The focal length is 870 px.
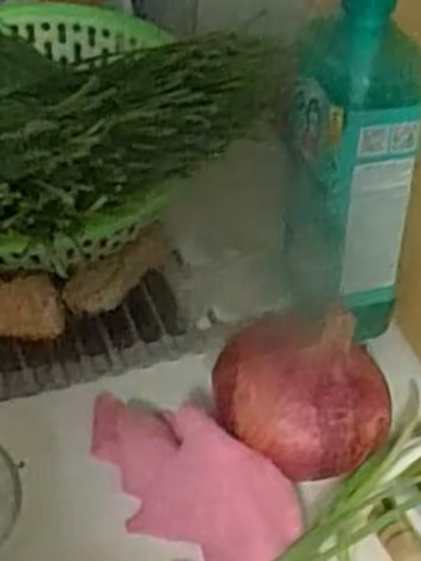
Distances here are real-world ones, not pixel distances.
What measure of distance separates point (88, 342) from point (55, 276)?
5.1 cm

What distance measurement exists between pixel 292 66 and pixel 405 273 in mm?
185

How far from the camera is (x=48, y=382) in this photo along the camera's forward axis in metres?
0.594

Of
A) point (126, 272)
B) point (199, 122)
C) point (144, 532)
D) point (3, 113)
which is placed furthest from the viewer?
point (3, 113)

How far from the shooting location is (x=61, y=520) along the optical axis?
1.734 feet

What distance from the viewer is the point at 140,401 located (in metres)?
0.589

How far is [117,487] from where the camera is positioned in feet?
1.777

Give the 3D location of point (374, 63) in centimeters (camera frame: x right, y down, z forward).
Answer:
(10.1, -13.3, 54.9)

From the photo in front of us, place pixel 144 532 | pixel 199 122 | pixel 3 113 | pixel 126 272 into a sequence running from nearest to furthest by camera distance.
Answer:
pixel 144 532, pixel 199 122, pixel 126 272, pixel 3 113

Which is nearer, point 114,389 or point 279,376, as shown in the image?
point 279,376

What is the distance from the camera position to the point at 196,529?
50.5cm

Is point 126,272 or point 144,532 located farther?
point 126,272

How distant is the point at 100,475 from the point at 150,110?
9.31 inches

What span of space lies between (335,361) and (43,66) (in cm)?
37.8

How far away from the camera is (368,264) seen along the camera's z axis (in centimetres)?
58.9

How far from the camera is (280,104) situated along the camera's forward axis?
58.8 cm

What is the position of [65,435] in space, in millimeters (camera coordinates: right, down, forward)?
(-95, 102, 570)

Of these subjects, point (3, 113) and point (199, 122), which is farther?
point (3, 113)

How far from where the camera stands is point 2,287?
607 mm

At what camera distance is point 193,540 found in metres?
0.506

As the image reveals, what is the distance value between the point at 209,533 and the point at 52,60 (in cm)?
42.9

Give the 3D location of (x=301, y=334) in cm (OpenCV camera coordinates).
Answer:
(5.6, 3.3, 53.4)

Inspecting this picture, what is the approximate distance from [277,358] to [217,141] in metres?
0.153
